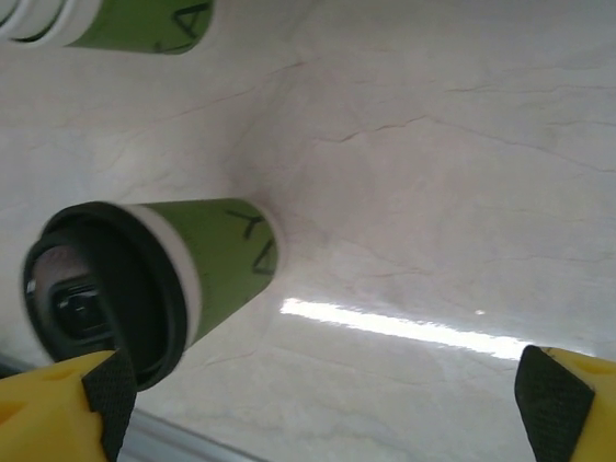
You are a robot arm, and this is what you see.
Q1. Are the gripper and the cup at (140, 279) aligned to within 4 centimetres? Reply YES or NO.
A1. NO

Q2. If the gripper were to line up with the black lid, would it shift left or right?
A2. left

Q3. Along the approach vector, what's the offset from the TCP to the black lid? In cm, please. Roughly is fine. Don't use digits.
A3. seven centimetres

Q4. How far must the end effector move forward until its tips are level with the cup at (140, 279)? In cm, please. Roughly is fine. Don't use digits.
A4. eight centimetres

